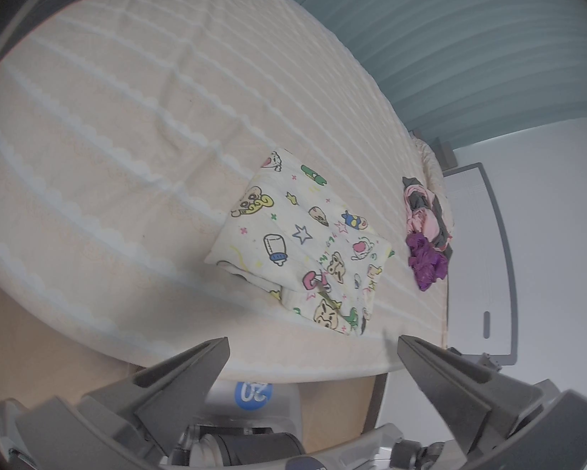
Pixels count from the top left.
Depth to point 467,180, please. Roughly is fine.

Approx. 108 centimetres.

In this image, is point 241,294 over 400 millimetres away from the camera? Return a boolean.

False

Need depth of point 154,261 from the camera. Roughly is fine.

Approx. 16 centimetres.

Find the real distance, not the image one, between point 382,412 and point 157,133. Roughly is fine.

Approx. 164 centimetres.

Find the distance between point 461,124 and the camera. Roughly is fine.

Approx. 111 centimetres.

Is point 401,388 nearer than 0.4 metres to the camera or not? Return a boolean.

False

